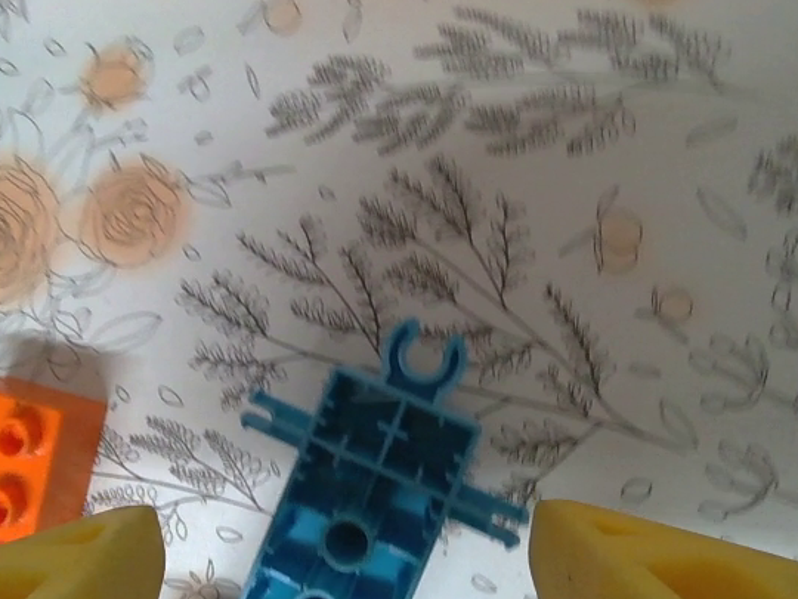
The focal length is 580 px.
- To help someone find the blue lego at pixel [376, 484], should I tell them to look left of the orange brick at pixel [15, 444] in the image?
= no
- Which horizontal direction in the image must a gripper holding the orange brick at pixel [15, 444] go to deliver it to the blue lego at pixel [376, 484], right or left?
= right
